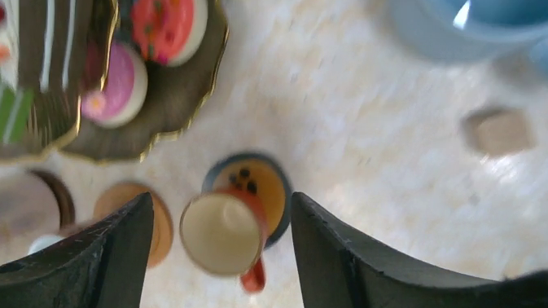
<question>If the small wooden block at [501, 136] and the small orange mug at [222, 226] were packed in a box in reverse order from how the photo shows them, which side would the small wooden block at [501, 136] be on, right or left?</question>
<answer>left</answer>
<question>Would pushing the small orange mug at [222, 226] to the right, as seen from the camera, move it toward the small wooden block at [501, 136]?</question>
<answer>yes</answer>
<question>With the gripper at the image centre, which of its sides is more likely to bump the round brown wooden coaster at [124, 191], right or left?</question>
<answer>left</answer>
